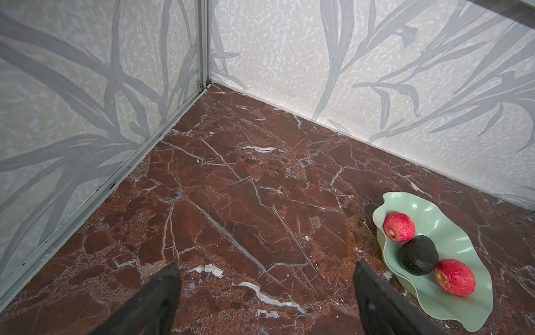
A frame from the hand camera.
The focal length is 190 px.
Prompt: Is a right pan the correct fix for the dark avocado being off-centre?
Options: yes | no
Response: yes

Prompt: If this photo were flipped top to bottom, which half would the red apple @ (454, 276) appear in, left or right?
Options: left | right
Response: right

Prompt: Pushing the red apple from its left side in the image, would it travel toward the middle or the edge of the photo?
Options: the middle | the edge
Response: the edge

